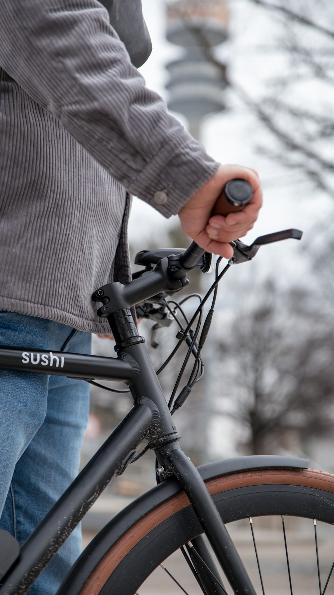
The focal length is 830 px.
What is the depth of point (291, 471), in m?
1.346
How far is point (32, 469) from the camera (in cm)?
148.5
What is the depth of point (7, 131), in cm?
129.5
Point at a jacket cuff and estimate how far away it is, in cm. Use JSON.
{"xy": [174, 175], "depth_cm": 116.3}
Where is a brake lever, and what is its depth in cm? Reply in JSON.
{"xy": [260, 241], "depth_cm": 130.4}
